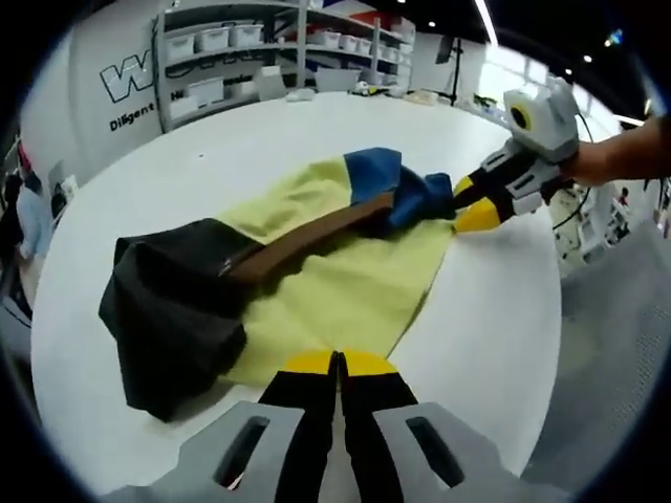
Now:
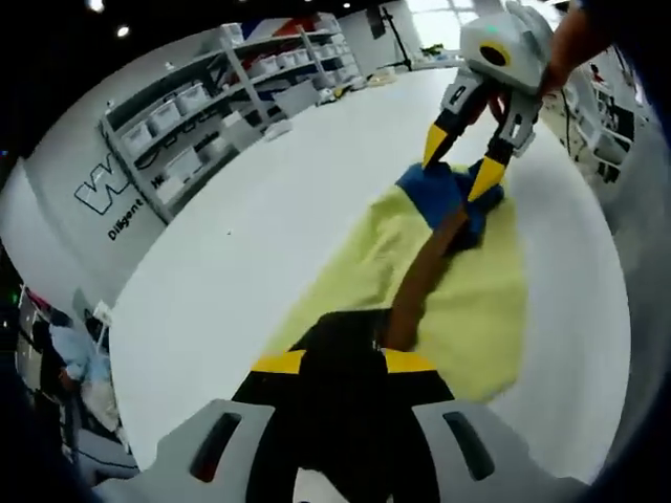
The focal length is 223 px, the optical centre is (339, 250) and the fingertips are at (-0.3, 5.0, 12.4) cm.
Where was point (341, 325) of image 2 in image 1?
[207, 231]
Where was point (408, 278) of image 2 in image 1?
[299, 229]
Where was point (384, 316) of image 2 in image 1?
[254, 249]
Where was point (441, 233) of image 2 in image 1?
[357, 209]
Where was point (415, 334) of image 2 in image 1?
[277, 284]
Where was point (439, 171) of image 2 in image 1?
[390, 160]
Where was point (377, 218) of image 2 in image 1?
[309, 176]
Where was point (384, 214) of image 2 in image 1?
[317, 175]
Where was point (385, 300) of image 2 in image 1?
[265, 236]
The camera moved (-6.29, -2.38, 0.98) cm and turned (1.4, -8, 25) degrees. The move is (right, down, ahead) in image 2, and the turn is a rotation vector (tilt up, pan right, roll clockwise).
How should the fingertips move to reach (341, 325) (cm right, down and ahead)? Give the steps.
Same point in image 1: (207, 231)
Lens distortion: too large to triangulate
Estimated depth ≈ 12.5 cm
Right of the camera ≈ 0.1 cm
Down from the camera ≈ 4.4 cm
From the fingertips = (right, down, depth) - fingertips = (0.1, 4.4, 12.5) - (-0.3, 5.0, 12.4) = (0.4, -0.6, 0.1) cm
Would the fingertips close on that exact spot? yes
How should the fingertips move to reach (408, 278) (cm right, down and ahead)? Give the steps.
Same point in image 1: (299, 229)
Lens distortion: small
Corrected for the turn = (299, 229) rotated by (-1.4, 8, -25) degrees = (326, 247)
Shift in x = 326 - 408 = -82 px
Pixels from centre = 326 - 339 = -13 px
Depth = (focal length * move right - pixels from centre * move ahead) / shift = (223 * (-6.29) - (-13) * 0.98) / (-82) = (-1402.67 - (-12.74)) / (-82) = -1389.93 / (-82) = 17.0 cm
Right of the camera ≈ 5.4 cm
Down from the camera ≈ 2.2 cm
From the fingertips = (right, down, depth) - fingertips = (5.4, 2.2, 17.0) - (-0.3, 5.0, 12.4) = (5.7, -2.8, 4.6) cm
Would the fingertips close on that exact spot? no
